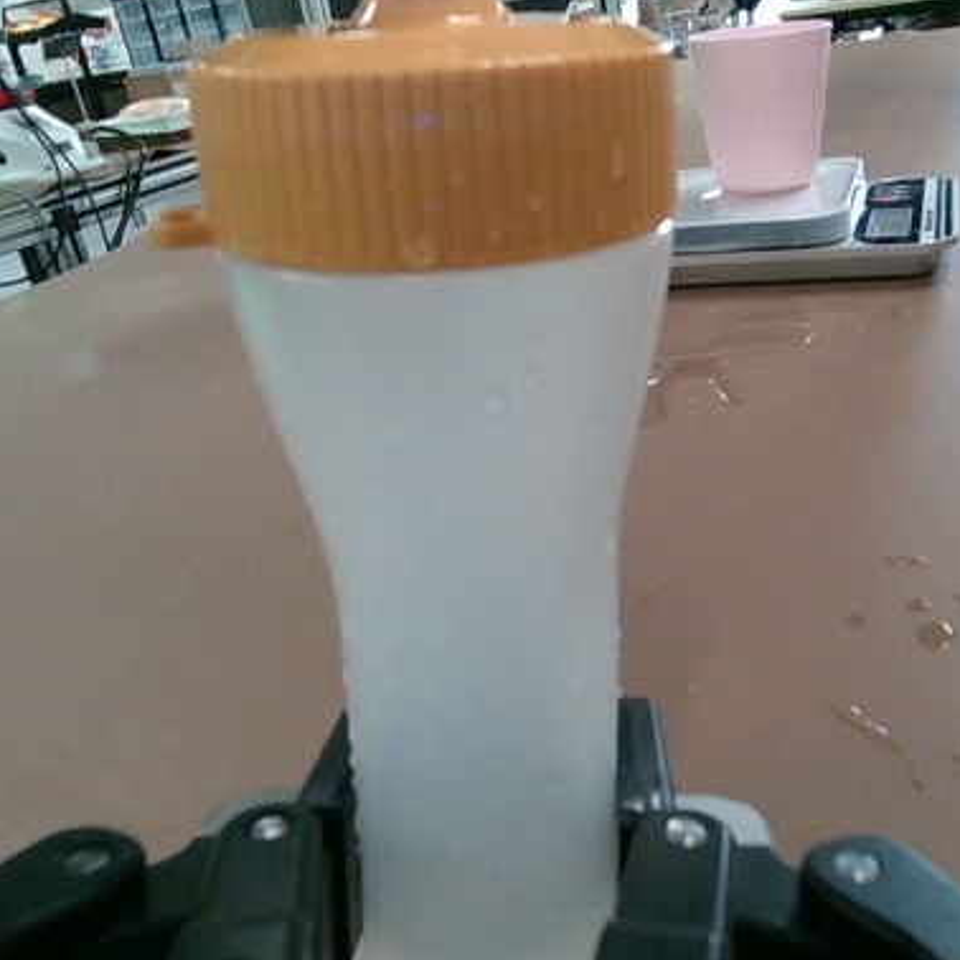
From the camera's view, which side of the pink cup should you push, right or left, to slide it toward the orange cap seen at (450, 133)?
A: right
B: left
A

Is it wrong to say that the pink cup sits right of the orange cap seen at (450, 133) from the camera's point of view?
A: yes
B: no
B

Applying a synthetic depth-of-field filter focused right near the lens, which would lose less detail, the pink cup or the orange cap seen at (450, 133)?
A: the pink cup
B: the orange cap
B

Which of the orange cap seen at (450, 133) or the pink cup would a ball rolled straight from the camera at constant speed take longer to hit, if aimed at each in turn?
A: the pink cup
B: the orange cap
A

